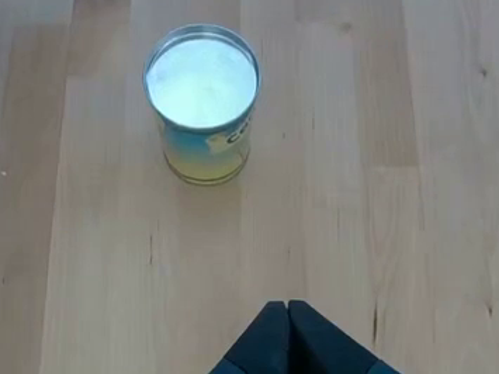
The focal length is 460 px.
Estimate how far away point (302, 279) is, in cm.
33.8
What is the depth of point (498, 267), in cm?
34.6
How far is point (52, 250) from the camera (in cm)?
33.5
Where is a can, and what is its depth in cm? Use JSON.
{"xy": [200, 75], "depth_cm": 26.9}
